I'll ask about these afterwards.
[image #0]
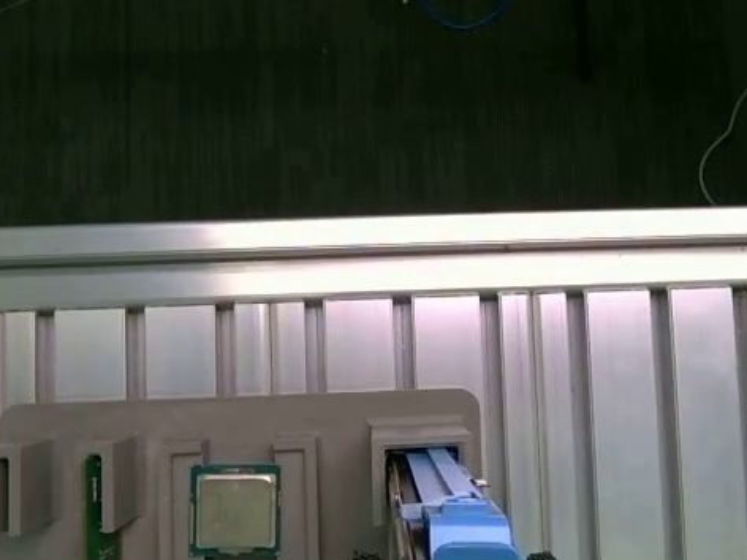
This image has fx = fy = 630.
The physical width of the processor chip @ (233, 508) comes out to 0.036 metres.
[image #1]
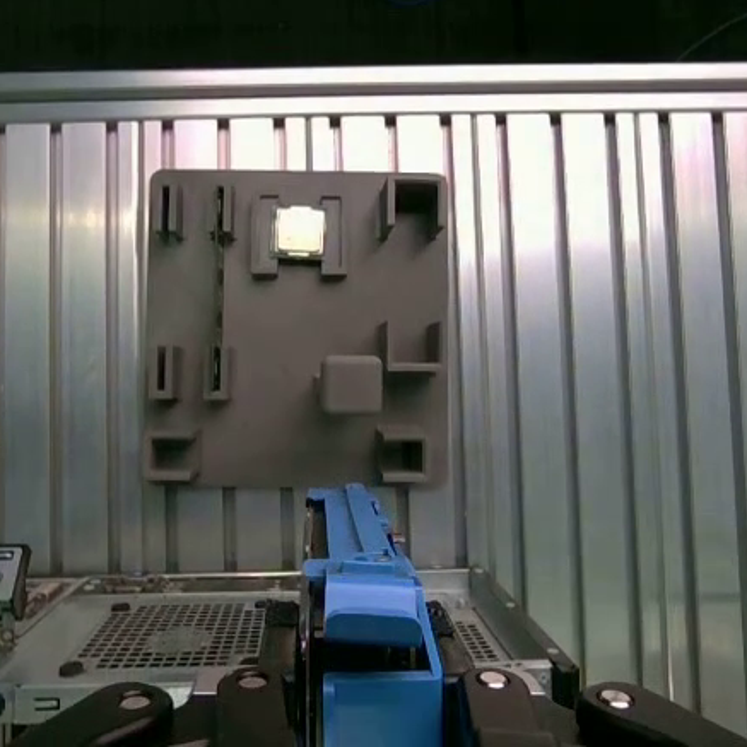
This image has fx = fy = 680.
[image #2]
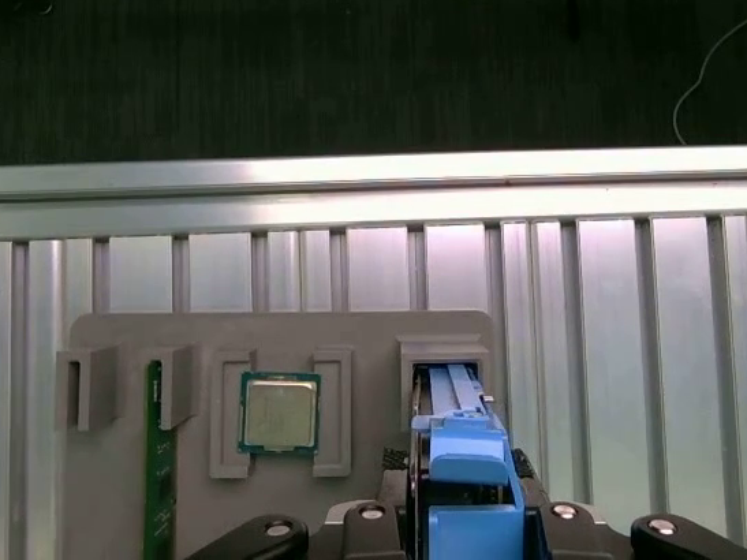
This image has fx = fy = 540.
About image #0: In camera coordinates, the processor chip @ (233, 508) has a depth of 0.254 metres.
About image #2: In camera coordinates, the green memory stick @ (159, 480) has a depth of 0.242 metres.
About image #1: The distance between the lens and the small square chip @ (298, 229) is 0.452 metres.
